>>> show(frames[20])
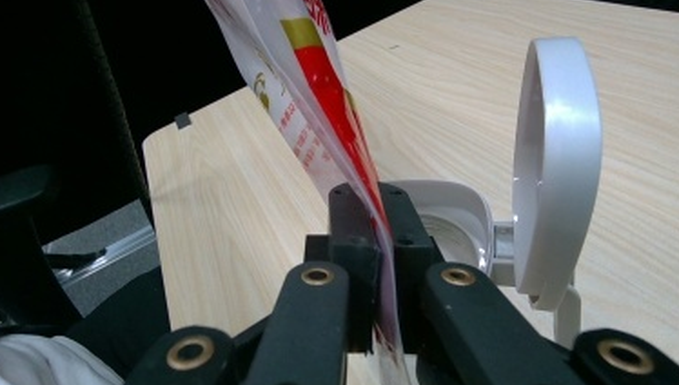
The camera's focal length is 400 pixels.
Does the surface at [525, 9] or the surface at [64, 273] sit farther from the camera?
surface at [64, 273]
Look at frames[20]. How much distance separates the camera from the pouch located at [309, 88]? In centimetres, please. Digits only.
8.5
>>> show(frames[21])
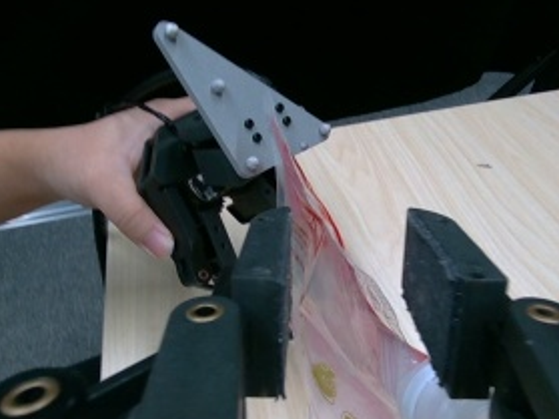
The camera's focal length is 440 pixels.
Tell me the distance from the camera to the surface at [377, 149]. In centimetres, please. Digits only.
47.0
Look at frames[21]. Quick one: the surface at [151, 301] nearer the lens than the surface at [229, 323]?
No.
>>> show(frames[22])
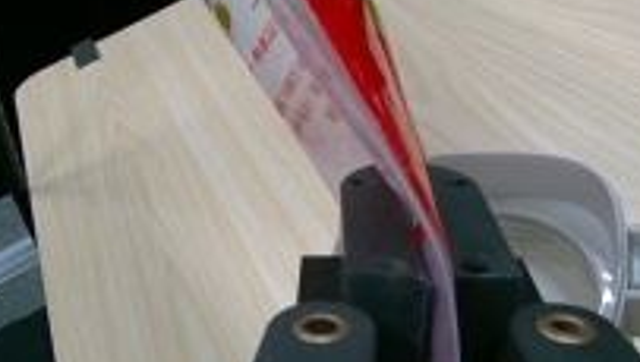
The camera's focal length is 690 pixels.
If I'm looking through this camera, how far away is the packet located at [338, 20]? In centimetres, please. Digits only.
8.3
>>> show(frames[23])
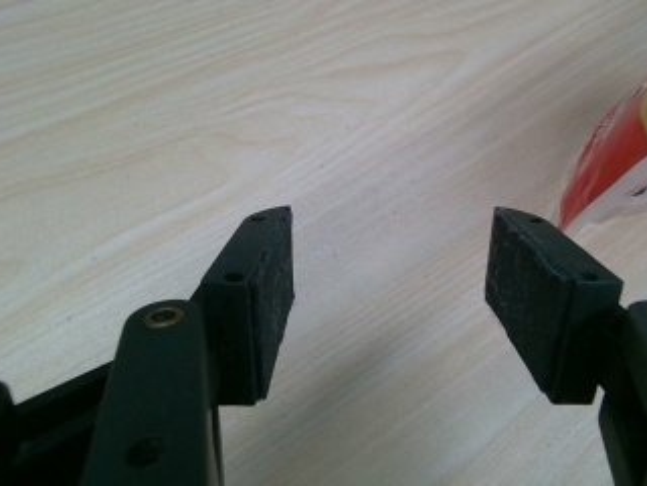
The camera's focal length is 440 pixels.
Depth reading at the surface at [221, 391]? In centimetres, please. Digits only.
8.4
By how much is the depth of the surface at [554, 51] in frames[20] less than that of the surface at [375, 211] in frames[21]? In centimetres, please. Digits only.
29.1
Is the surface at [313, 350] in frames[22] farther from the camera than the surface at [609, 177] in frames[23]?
No.
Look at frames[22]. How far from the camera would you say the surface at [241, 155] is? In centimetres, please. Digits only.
41.3
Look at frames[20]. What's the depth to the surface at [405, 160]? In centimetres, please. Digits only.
37.7
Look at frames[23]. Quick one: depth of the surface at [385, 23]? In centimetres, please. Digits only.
21.1
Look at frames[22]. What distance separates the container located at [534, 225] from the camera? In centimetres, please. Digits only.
19.2
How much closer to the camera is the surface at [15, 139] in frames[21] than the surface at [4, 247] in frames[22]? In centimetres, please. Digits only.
115.9
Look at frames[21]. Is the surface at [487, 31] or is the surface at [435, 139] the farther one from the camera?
surface at [487, 31]
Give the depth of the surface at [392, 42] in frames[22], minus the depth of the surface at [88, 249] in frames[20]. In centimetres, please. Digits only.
-95.2
